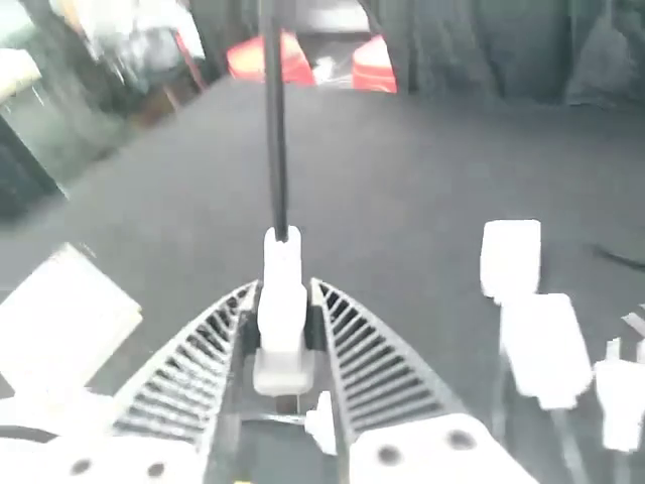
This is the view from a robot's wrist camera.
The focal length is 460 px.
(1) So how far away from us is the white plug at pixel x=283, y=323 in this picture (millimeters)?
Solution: ~116 millimeters
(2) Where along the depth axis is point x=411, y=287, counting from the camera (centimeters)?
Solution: ~30.6 centimeters
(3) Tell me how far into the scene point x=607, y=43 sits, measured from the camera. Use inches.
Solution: ~13.5 inches
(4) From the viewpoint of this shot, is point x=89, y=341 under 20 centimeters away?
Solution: no
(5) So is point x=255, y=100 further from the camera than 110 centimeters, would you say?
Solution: no
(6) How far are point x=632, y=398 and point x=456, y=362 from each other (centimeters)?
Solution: ~8.2 centimeters
